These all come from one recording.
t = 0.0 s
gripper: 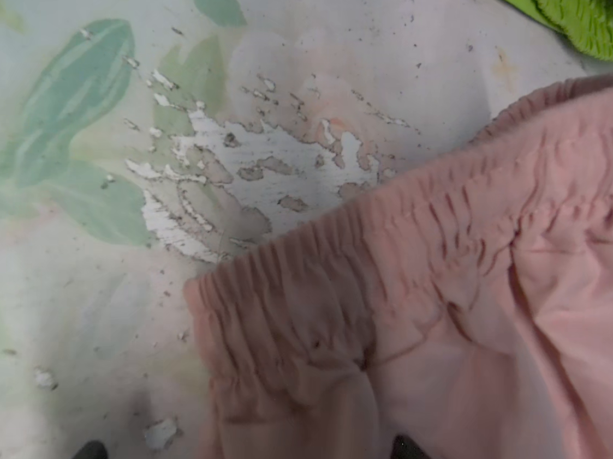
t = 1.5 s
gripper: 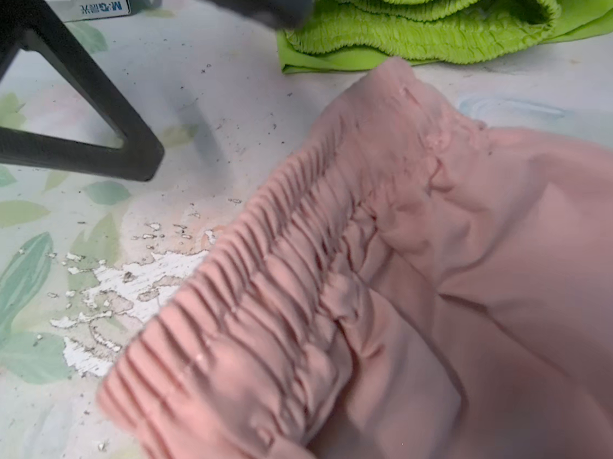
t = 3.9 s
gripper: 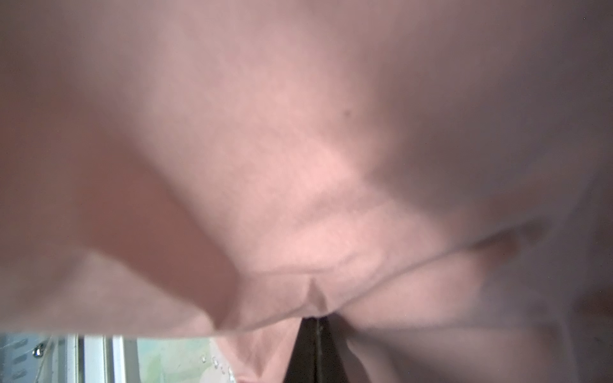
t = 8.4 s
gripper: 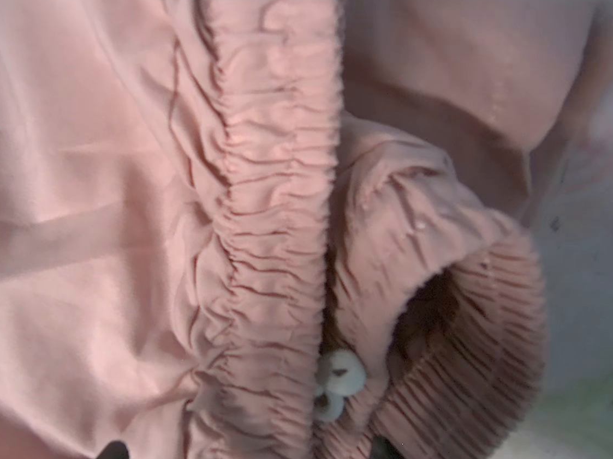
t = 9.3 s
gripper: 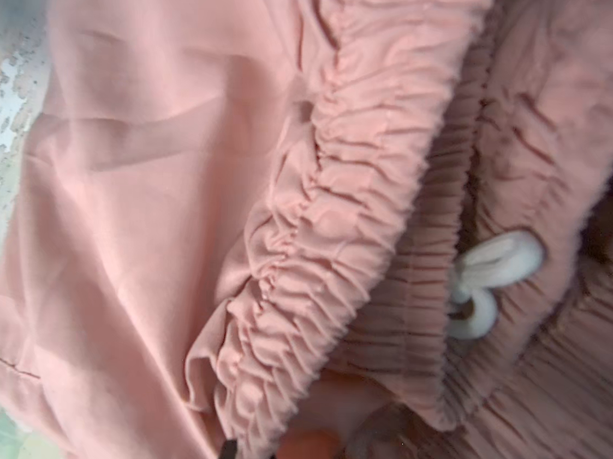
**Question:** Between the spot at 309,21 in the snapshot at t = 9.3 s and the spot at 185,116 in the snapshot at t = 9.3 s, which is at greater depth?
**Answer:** the spot at 185,116 in the snapshot at t = 9.3 s

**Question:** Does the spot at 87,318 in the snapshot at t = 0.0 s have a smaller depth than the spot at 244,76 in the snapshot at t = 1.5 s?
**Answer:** yes

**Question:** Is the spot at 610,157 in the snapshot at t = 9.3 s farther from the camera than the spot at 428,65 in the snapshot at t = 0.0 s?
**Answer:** no

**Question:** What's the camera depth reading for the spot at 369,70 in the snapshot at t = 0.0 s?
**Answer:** 185 mm

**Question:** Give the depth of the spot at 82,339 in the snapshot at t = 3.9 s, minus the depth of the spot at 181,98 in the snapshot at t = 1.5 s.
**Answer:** -70 mm

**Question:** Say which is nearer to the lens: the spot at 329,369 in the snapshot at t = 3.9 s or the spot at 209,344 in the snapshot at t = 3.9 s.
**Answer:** the spot at 329,369 in the snapshot at t = 3.9 s

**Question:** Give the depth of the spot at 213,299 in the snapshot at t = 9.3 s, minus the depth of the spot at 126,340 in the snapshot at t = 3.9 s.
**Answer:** -29 mm

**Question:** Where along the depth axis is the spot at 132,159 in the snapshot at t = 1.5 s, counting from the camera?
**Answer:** 117 mm

